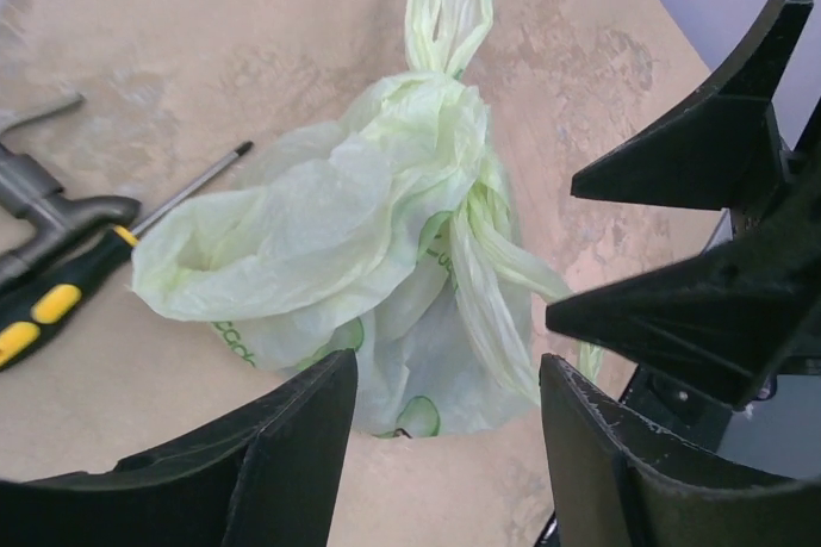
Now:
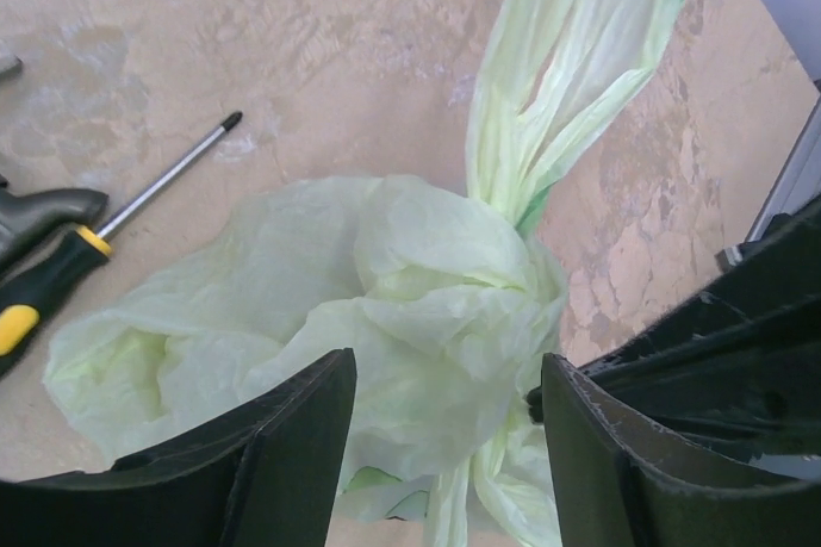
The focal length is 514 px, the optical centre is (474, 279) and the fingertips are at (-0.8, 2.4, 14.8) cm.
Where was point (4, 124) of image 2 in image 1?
[64, 145]
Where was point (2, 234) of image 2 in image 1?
[58, 228]
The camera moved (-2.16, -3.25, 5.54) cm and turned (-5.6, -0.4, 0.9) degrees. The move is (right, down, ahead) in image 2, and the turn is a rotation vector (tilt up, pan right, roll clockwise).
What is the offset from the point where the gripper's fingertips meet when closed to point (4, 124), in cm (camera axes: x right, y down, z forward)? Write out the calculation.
Match in image 1: (64, 145)
Lens distortion: small
With the camera's turn undone = (64, 145) rotated by (5.6, 0.4, -0.9) degrees = (55, 97)
Shift in x = 55 - 4 = 51 px
Pixels from centre = 55 - 474 = -419 px
Depth = (focal length * move right - pixels from centre * move ahead) / shift = (514 * (-2.16) - (-419) * 5.54) / 51 = (-1110.24 - (-2321.26)) / 51 = 1211.02 / 51 = 23.7 cm
Right of the camera ~ -22.0 cm
Down from the camera ~ -7.3 cm
Offset = (right, down, depth) - fingertips = (-22.0, -7.3, 23.7) - (-0.8, 2.4, 14.8) = (-21.2, -9.7, 8.9) cm
If I closed now, would that point be between the fingertips? no
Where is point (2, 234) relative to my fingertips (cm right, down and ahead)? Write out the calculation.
Match in image 1: (58, 228)
Lens distortion: small
With the camera's turn undone = (58, 228) rotated by (5.6, 0.4, -0.9) degrees = (57, 184)
Shift in x = 57 - 2 = 55 px
Pixels from centre = 57 - 474 = -417 px
Depth = (focal length * move right - pixels from centre * move ahead) / shift = (514 * (-2.16) - (-417) * 5.54) / 55 = (-1110.24 - (-2310.18)) / 55 = 1199.94 / 55 = 21.8 cm
Right of the camera ~ -20.3 cm
Down from the camera ~ -2.0 cm
Offset = (right, down, depth) - fingertips = (-20.3, -2.0, 21.8) - (-0.8, 2.4, 14.8) = (-19.5, -4.4, 7.0) cm
If I closed now, would that point be between the fingertips? no
